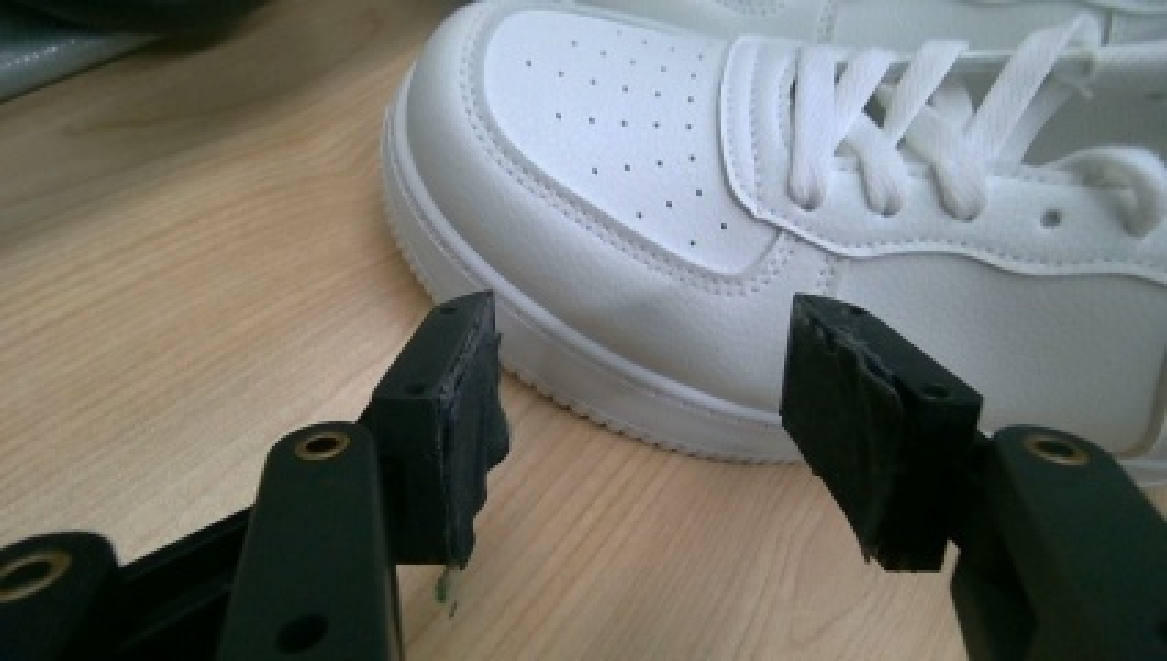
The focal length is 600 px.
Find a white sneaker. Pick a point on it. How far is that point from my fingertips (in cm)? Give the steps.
Where the fingertips would meet: at (637, 341), depth ≈ 11.2 cm
White sneaker: at (626, 185), depth ≈ 12.7 cm
Forward = object depth - fingertip depth = 12.7 - 11.2 = 1.5 cm
Right of the fingertips ≈ -0.1 cm
Down from the fingertips ≈ -3.3 cm
Distance = √(forward² + right² + down²) = √(1.5² + (-0.1)² + (-3.3)²) = 3.6 cm
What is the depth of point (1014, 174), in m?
0.121
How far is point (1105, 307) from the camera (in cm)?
12.4
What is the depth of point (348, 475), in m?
0.064
